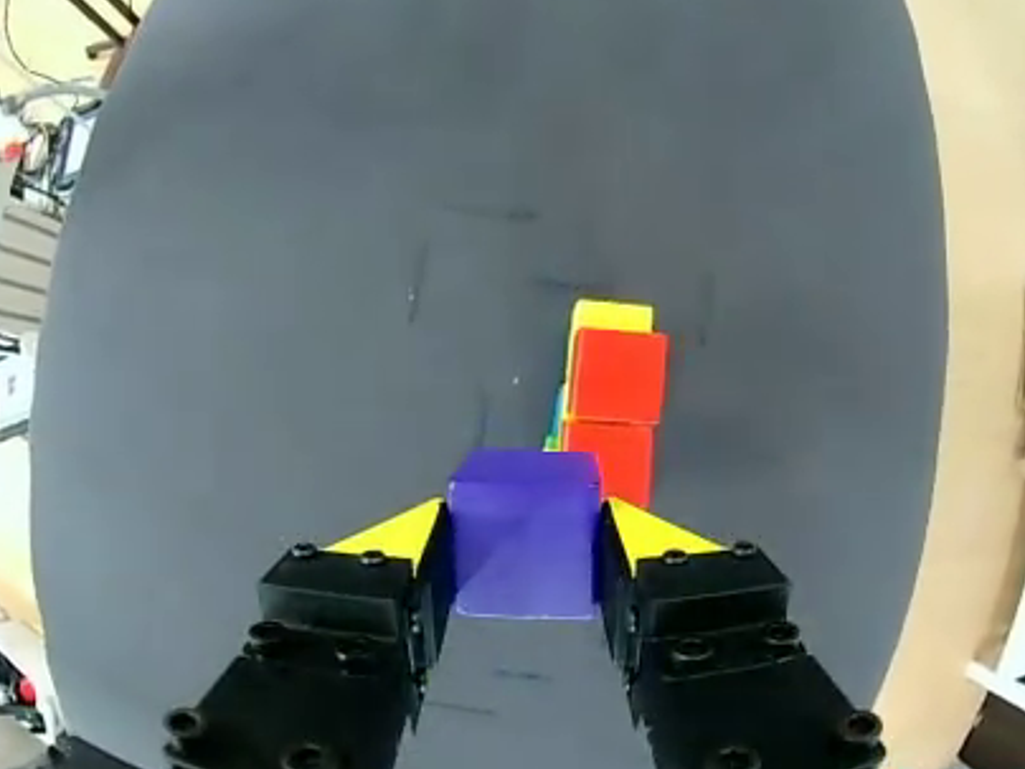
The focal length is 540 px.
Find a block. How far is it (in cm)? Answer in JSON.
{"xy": [615, 381], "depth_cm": 17.3}
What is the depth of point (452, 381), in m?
0.291
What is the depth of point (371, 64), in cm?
32.1
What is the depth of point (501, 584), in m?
0.092
